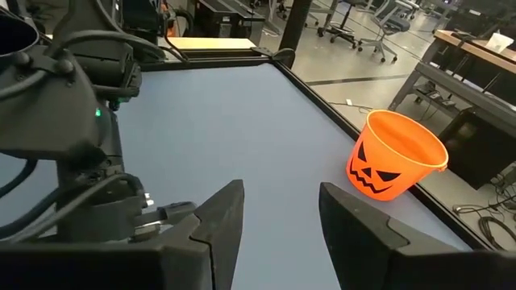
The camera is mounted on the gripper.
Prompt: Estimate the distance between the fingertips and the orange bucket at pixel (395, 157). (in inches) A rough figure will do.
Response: About 14 in from the orange bucket at pixel (395, 157).

